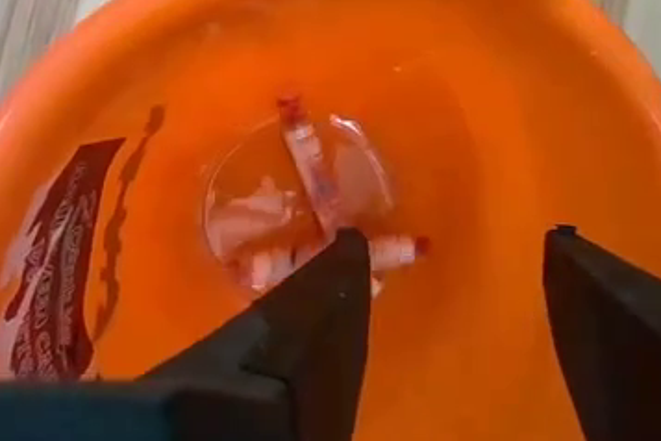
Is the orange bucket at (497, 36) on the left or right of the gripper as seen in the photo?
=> right
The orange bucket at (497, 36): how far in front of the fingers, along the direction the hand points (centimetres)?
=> 5.1cm
